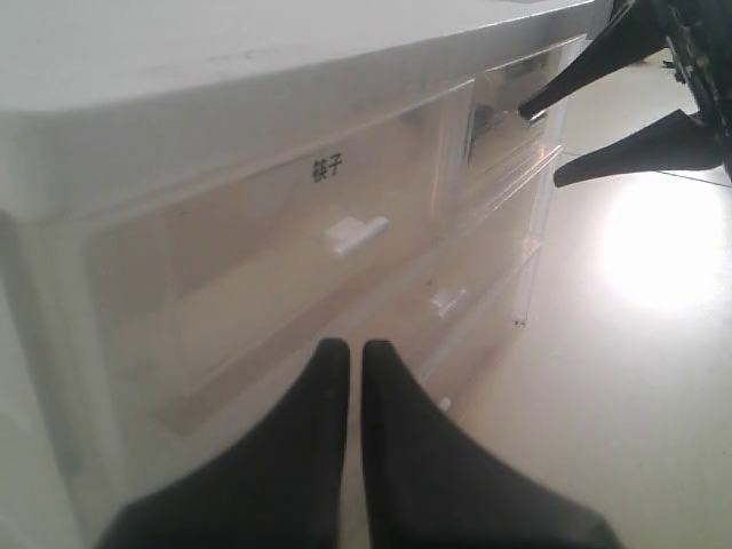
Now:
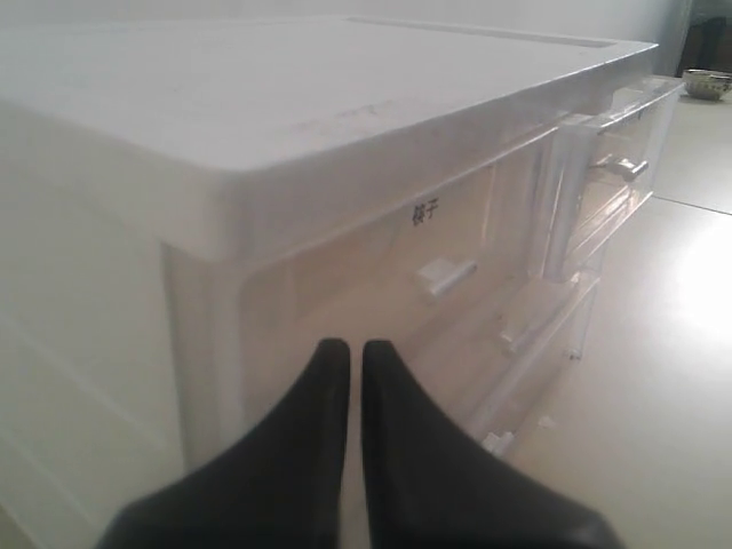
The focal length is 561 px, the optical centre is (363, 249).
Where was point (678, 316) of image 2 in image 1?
[599, 268]
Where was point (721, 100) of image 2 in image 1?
[644, 62]
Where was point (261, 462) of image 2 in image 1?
on the gripper
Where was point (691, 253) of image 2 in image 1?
[612, 209]
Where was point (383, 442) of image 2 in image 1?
on the gripper
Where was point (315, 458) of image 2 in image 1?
on the gripper
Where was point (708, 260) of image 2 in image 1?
[628, 214]
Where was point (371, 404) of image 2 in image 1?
on the gripper
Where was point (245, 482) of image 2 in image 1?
on the gripper
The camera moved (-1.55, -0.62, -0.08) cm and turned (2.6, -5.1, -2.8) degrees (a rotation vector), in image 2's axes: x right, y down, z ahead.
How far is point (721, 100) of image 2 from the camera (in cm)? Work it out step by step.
Match in image 1: (644, 62)
Lens distortion: small
Corrected for the turn = (644, 62) rotated by (-2.6, 5.1, 2.8) degrees = (714, 97)
Parallax in x = 714 - 721 = -7 px, too small to triangulate
Depth by eye ~ 141.2 cm
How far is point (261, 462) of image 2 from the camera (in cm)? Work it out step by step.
Match in image 1: it moves with the camera, so can't triangulate
Depth by eye ~ 6.9 cm
